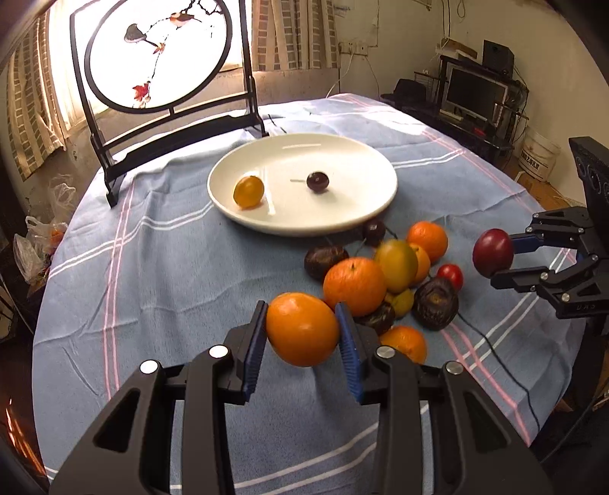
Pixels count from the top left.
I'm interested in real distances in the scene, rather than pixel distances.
### Now find how far pixel 356,329 is from pixel 399,302. Round it. Tell me briefly.
Straight line: 10 cm.

### Pixel 389,96 and pixel 318,129: distance? Round it. Tell me briefly.
Best guess: 101 cm.

### Measure the straight-line distance from pixel 193,154 to pixel 472,247. Round it. Tell me briefly.
About 52 cm, straight-line.

### I'd like to know how much farther pixel 193,154 is than pixel 399,302 from where the camera is. Round it. Answer in a sentence.
Pixel 193,154 sits 26 cm further back.

### Camera-wise, pixel 318,129 or pixel 389,96, which is closer? Answer in a sentence.
It's pixel 318,129.

### Depth comparison between pixel 356,329 and pixel 296,227: which is farther? Answer in a sentence.
Pixel 296,227 lies farther out.

### I want to know how far pixel 472,247 is from the camera. Round it. Answer in a sentence.
Its depth is about 23 cm.

